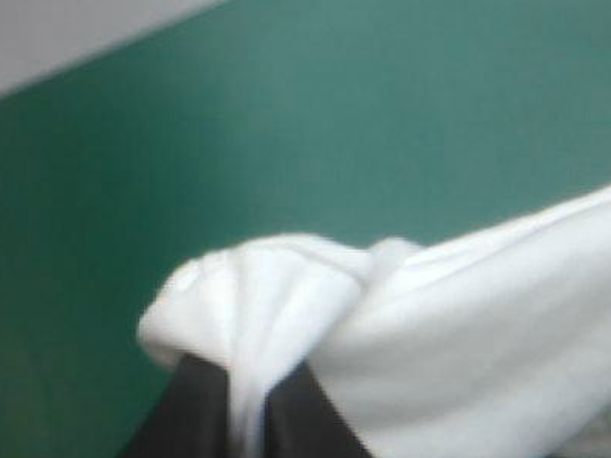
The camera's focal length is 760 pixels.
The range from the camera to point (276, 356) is 11 centimeters.
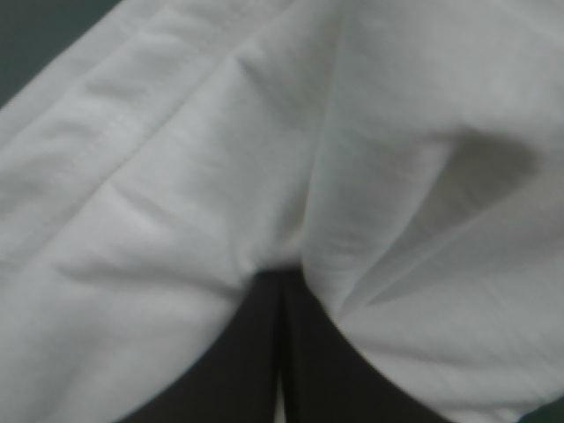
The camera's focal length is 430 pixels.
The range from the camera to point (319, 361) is 8 centimeters.
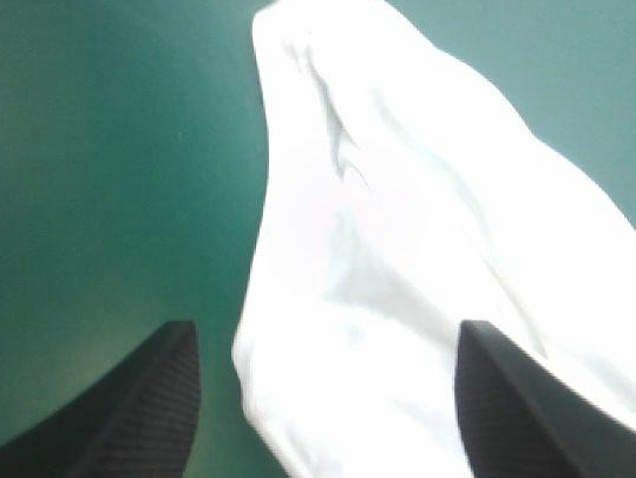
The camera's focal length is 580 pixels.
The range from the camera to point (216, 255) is 26 centimeters.
